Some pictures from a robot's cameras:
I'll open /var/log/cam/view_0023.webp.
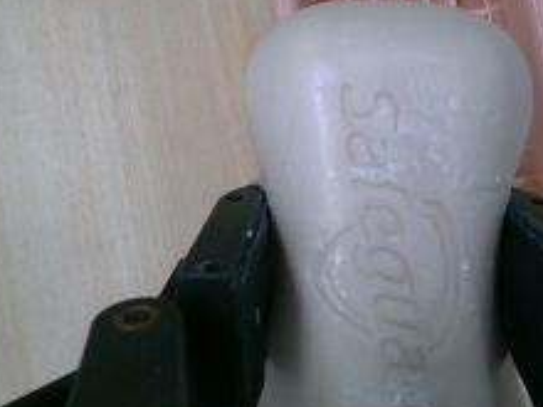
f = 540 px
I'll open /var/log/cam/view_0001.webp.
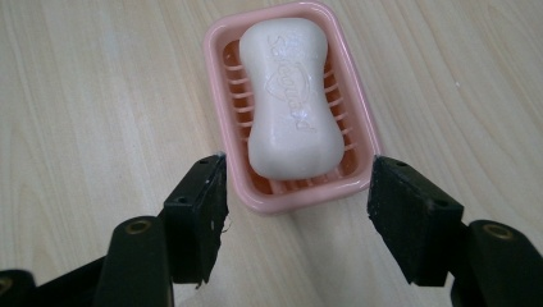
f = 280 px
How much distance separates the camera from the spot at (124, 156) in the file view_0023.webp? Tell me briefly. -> Depth: 18.9 cm.
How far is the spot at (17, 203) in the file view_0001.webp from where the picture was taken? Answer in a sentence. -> It's roughly 18.0 cm from the lens.
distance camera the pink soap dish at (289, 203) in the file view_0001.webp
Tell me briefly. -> Roughly 14.6 cm.
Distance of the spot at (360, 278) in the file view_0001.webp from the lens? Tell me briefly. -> Around 17.0 cm.
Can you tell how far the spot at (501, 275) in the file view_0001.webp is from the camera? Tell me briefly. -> Around 5.2 cm.
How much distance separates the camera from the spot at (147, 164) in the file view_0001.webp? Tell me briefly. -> Depth: 18.5 cm.
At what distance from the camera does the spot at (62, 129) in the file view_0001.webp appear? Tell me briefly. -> 19.0 cm from the camera.
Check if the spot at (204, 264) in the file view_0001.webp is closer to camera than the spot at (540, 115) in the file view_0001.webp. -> Yes.
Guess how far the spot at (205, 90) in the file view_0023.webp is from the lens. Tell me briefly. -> Approximately 19.0 cm.
